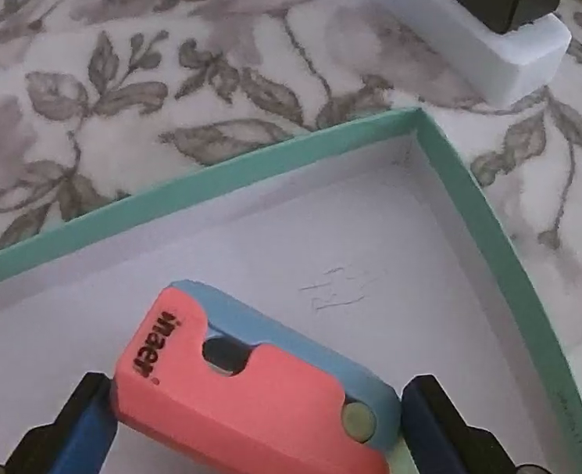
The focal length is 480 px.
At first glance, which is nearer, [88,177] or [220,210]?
[220,210]

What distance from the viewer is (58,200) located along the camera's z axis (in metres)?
0.184

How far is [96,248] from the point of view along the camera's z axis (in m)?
0.156

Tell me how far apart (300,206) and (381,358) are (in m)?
0.060

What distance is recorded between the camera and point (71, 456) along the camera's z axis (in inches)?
3.14

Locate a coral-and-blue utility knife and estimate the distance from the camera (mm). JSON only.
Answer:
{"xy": [256, 403], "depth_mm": 104}

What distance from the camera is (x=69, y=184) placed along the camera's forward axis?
0.614ft

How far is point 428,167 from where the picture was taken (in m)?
0.161

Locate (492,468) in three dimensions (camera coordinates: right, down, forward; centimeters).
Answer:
(3.8, 4.2, 7.6)

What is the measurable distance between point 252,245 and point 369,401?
71mm

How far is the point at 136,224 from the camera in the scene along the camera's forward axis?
0.509ft

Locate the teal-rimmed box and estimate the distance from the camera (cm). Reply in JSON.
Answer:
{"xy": [479, 202], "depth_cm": 14.1}

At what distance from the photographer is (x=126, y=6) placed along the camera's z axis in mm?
235

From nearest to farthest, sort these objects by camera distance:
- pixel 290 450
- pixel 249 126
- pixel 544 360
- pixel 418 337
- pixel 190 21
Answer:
pixel 290 450
pixel 544 360
pixel 418 337
pixel 249 126
pixel 190 21

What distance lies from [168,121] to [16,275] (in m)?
0.090

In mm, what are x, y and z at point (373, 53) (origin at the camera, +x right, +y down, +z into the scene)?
(38, -83, 205)

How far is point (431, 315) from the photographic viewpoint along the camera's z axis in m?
0.153

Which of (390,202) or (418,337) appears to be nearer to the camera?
(418,337)

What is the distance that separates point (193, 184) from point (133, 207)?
2.1cm
